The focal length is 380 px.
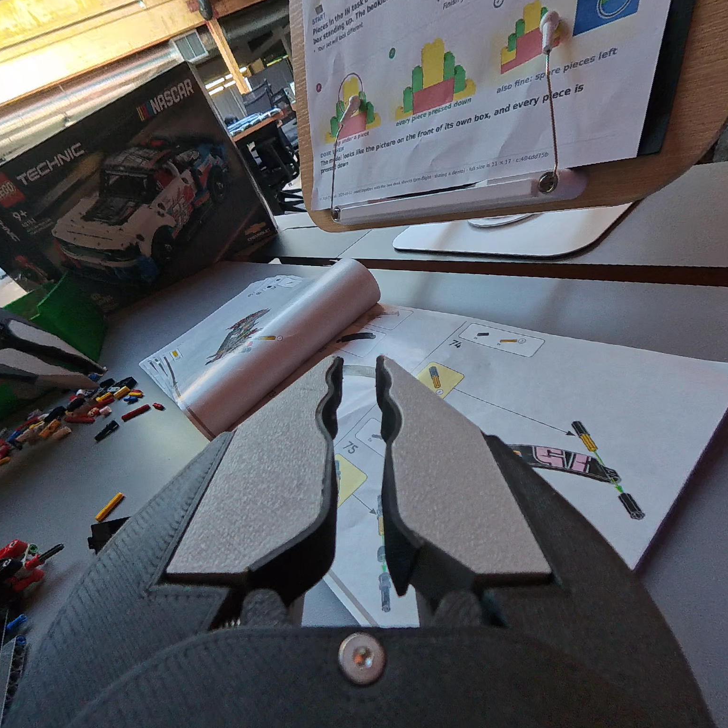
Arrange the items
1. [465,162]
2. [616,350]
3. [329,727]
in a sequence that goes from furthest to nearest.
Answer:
[465,162] > [616,350] > [329,727]

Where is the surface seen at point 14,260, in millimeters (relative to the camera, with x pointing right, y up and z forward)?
(-603, 172, 669)

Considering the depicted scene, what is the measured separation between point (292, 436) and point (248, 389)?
0.704 ft

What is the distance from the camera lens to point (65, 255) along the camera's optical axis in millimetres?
686

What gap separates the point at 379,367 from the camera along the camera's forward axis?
0.129 m

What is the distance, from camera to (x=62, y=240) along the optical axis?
2.211ft

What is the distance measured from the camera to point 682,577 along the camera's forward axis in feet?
0.420

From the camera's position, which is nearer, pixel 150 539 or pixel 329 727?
pixel 329 727

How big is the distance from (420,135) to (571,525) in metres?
0.318

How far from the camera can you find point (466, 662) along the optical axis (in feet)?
0.151

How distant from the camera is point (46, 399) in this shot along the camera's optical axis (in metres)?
0.528

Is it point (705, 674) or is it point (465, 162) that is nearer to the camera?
point (705, 674)

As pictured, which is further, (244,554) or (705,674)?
(705,674)

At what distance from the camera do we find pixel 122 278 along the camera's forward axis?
726 mm

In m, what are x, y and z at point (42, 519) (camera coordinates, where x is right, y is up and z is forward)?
(-0.270, -0.133, 0.305)

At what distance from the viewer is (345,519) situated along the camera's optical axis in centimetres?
19.2

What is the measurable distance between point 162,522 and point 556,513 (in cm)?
7.6

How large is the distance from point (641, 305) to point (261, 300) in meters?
0.390

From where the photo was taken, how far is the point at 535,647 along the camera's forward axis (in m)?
0.048

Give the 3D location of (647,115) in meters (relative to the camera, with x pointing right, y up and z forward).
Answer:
(0.151, 0.130, 0.218)

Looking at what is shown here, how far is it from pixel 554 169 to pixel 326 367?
0.205m

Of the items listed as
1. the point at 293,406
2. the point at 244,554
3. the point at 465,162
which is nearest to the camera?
the point at 244,554

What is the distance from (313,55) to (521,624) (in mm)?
457
